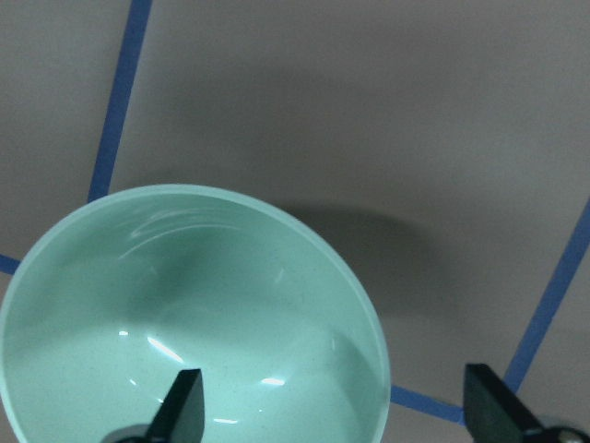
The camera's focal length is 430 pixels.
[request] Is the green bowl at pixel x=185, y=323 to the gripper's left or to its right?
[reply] Left.
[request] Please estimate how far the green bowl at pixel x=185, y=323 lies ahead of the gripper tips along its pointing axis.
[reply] 5.4cm.
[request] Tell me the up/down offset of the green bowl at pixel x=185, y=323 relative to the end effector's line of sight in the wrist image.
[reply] Up 0.1cm.
